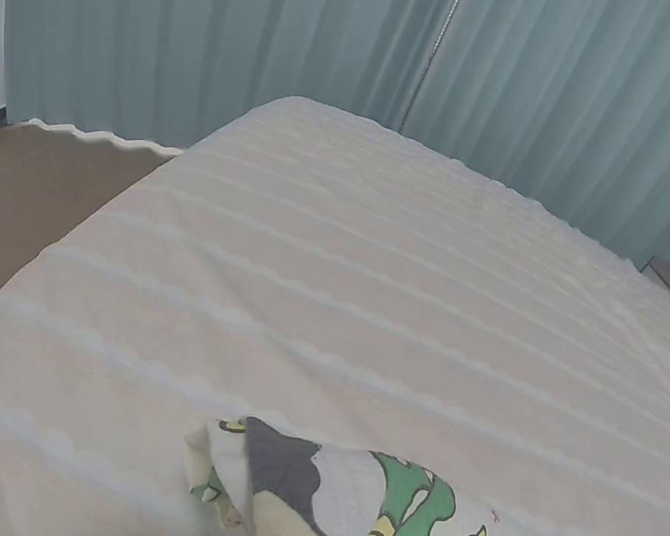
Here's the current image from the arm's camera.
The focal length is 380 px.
Depth-wise, which is further back, the surface at [82, 324] or the surface at [59, 456]?
surface at [82, 324]
Depth-wise, which is further back, the surface at [403, 104] or the surface at [23, 369]?
surface at [403, 104]
Depth-wise, which is further back, the surface at [194, 26] or the surface at [217, 259]?
surface at [194, 26]
what is distance of the surface at [29, 460] to the camera
In centimetres, please. Round it. Digits only.
16
Distance of the surface at [217, 259] relative to the surface at [59, 456] (centimetres)? Round it. Digits only.
23
